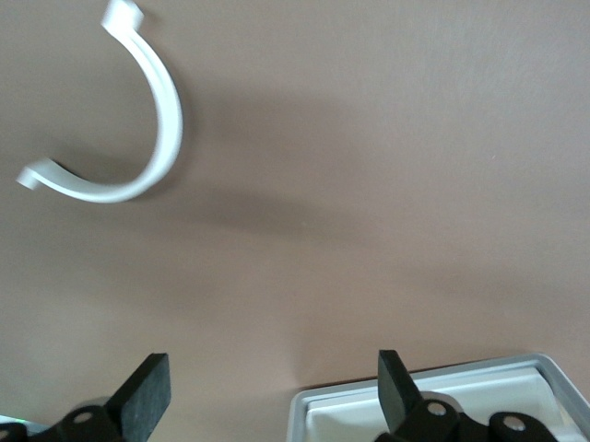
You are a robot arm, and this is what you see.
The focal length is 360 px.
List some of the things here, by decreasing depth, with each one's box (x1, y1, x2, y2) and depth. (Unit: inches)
1. white tray: [287, 354, 590, 442], 14.0 in
2. white curved plastic piece: [17, 0, 183, 204], 10.7 in

